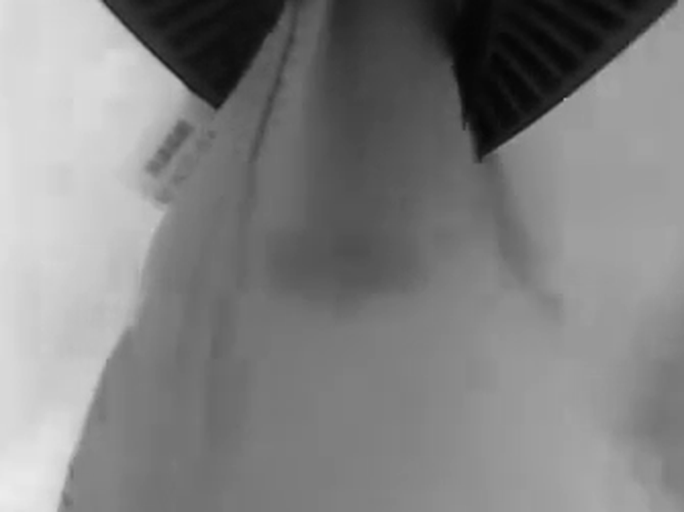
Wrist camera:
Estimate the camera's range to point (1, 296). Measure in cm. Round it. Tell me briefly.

Looks like 17 cm.

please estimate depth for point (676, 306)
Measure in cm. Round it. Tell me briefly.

Around 24 cm.

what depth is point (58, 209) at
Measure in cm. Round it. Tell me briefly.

It's about 18 cm away.

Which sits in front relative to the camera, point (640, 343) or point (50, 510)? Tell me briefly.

Point (50, 510) is closer to the camera.

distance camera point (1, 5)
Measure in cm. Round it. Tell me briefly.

Somewhere near 17 cm.

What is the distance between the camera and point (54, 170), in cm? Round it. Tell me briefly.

Estimated at 18 cm.

